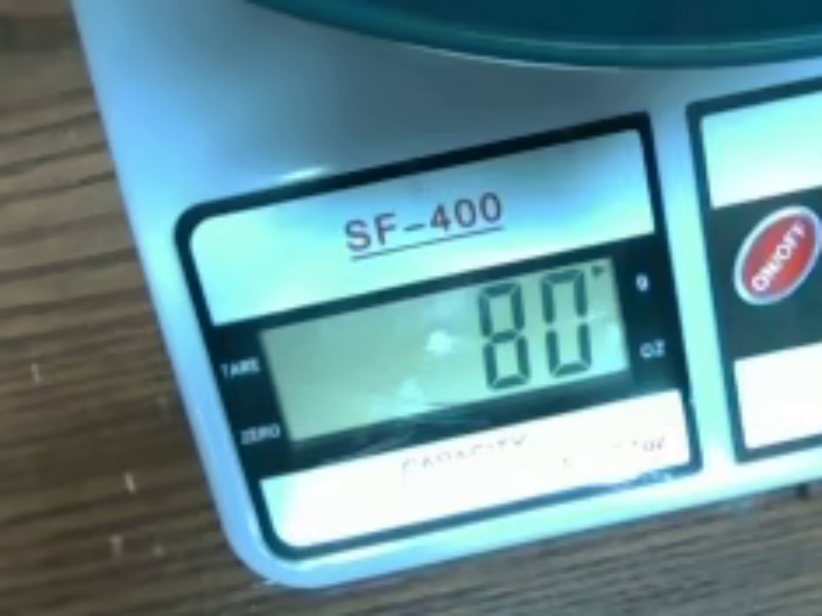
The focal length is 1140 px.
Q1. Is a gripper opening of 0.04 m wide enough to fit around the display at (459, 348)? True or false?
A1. True

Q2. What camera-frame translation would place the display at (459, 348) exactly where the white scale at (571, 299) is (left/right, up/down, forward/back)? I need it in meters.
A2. Right by 0.017 m, up by 0.007 m, back by 0.001 m

